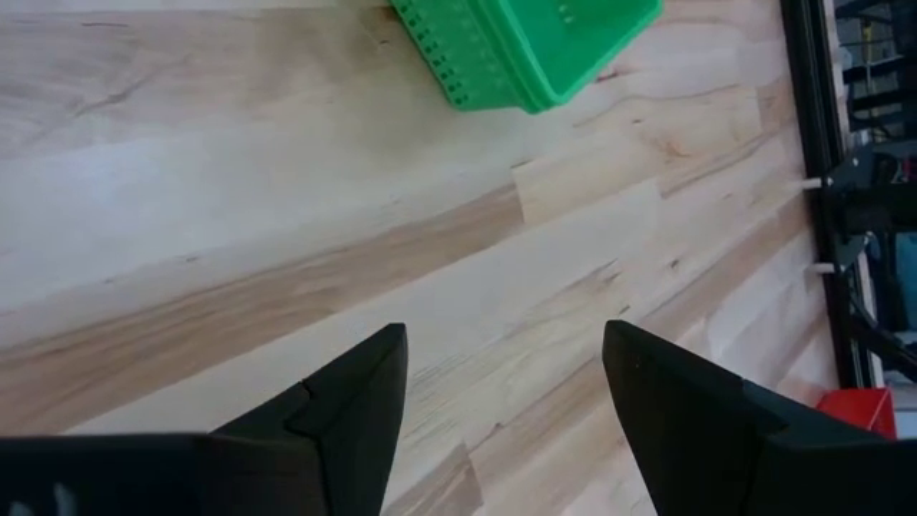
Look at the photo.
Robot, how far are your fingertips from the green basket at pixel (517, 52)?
~127 millimeters.
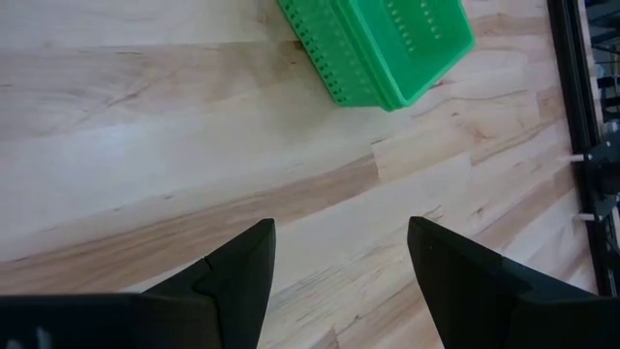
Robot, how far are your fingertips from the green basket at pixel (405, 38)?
~233 millimeters.
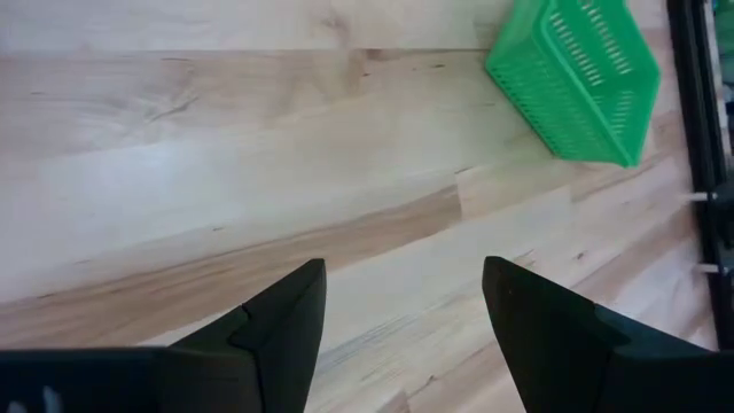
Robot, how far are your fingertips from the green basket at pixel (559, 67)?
~229 millimeters.
